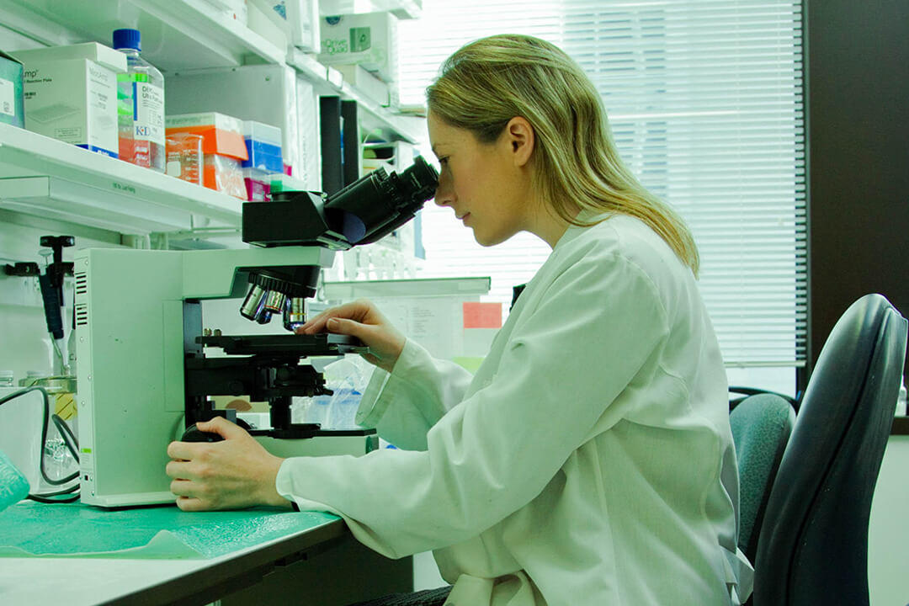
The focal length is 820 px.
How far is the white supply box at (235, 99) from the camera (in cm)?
184.8
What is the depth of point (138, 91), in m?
1.333
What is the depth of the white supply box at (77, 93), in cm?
117.9
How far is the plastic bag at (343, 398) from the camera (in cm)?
177.2
